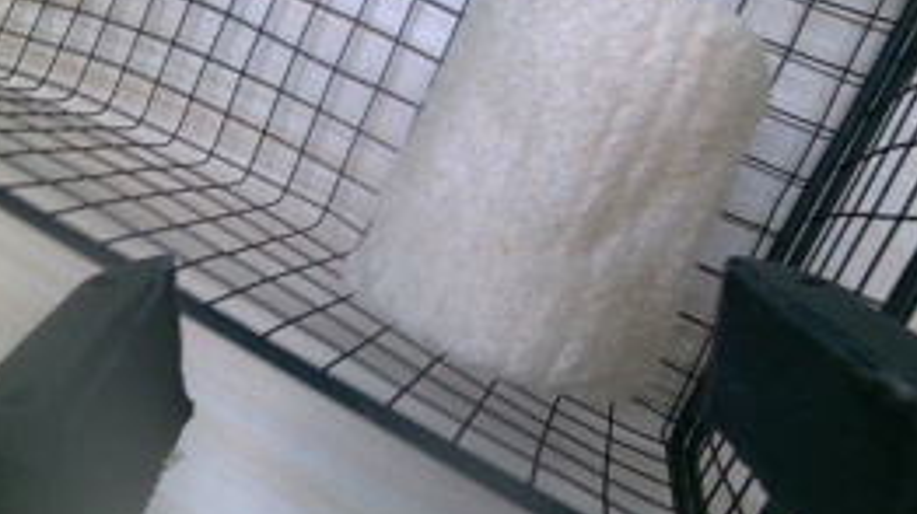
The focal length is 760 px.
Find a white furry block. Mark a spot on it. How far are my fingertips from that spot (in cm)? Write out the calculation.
Where the fingertips would meet: pixel (436, 299), depth ≈ 11.2 cm
White furry block: pixel (519, 263), depth ≈ 13.3 cm
Forward = object depth − fingertip depth = 13.3 − 11.2 = 2.1 cm
Right of the fingertips ≈ 1.6 cm
Down from the fingertips ≈ -0.5 cm
Straight-line distance = √(forward² + right² + down²) = √(2.1² + 1.6² + (-0.5)²) = 2.7 cm
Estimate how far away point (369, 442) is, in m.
0.212
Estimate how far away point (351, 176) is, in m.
0.211
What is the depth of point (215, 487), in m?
0.229
